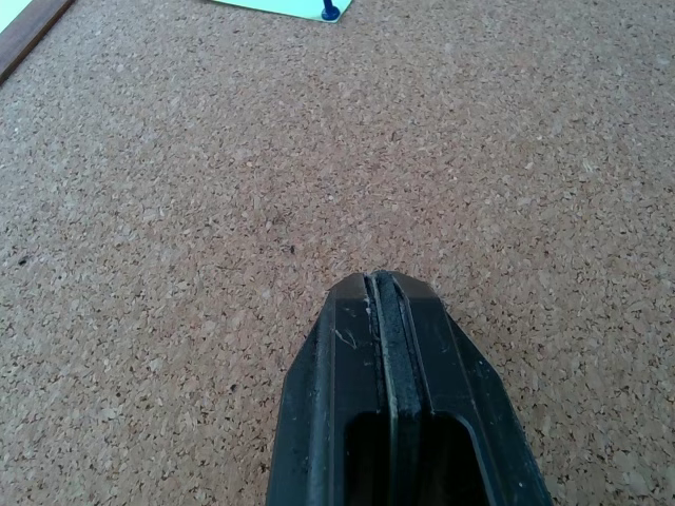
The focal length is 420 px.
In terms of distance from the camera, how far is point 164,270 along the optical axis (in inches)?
4.62

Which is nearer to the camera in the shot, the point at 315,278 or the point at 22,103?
the point at 315,278

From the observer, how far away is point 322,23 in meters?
0.17

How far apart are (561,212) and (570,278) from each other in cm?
2.1

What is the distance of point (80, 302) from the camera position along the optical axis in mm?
114

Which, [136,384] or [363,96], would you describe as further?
[363,96]

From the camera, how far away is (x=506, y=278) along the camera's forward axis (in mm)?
109

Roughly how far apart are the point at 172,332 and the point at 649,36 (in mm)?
190

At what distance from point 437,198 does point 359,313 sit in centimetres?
6.0

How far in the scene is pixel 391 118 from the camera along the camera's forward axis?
0.14 m

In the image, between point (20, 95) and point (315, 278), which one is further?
point (20, 95)

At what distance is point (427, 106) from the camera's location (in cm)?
14.1

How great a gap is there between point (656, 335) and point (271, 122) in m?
0.13

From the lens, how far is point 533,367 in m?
0.10

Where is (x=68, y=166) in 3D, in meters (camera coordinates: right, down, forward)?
(-0.091, -0.030, 0.140)

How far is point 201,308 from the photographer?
0.363 feet

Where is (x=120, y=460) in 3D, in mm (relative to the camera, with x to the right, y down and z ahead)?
(-49, 47, 94)

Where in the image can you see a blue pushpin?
(330, 14)
